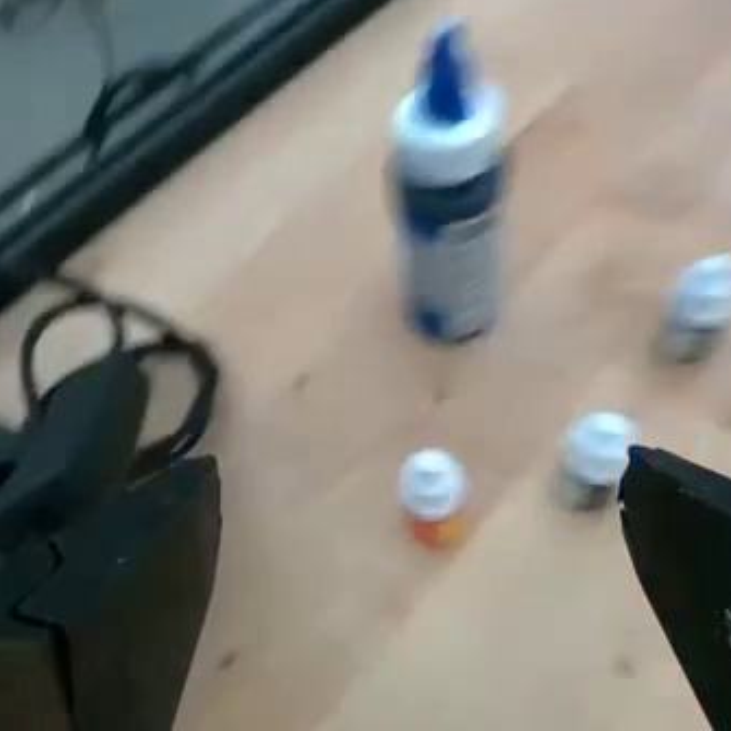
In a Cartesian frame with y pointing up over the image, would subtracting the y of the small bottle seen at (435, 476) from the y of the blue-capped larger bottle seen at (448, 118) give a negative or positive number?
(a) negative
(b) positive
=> b
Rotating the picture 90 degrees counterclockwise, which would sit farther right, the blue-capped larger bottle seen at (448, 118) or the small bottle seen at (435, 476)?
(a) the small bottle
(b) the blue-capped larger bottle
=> a
